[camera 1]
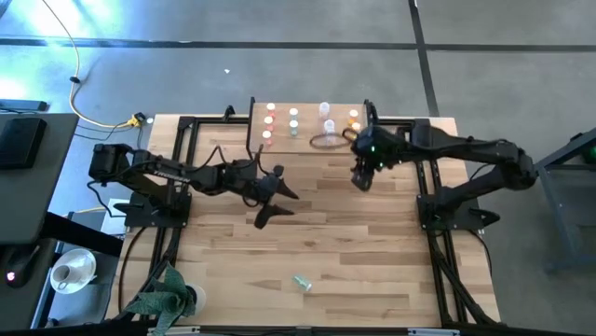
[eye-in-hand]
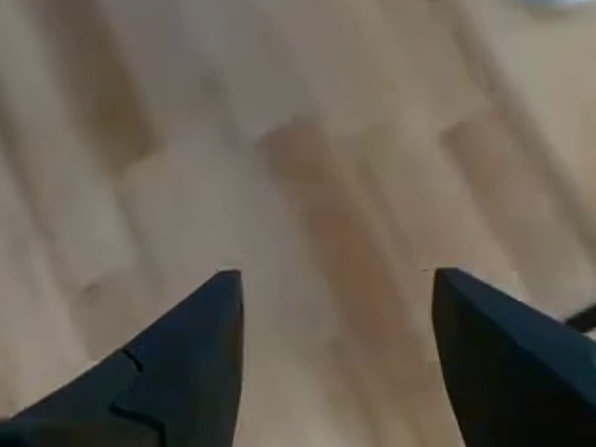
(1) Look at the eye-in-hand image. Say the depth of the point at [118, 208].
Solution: about 13.1 in
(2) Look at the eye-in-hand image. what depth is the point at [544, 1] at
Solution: about 7.5 in
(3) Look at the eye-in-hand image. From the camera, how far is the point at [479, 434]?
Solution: about 3.5 in
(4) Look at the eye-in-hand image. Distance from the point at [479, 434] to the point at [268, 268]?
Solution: about 9.5 in
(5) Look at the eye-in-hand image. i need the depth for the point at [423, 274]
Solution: about 12.8 in
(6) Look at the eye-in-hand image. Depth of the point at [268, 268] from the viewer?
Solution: about 12.9 in
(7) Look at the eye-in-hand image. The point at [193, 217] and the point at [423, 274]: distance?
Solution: about 5.0 in
